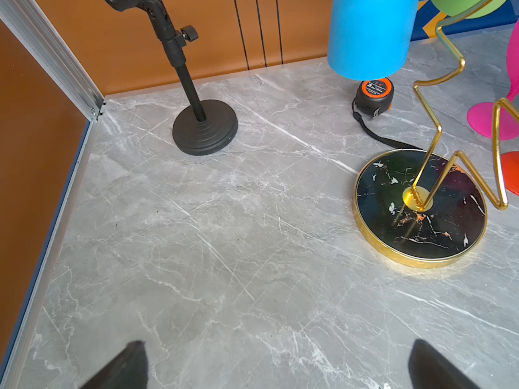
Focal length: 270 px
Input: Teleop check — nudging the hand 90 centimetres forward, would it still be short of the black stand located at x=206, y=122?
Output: No.
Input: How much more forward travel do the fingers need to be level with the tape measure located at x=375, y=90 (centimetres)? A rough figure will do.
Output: 39
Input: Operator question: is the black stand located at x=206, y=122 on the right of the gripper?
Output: No.
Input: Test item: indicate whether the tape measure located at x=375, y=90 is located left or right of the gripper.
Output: right
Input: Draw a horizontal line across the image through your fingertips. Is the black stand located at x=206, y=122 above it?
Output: Yes.
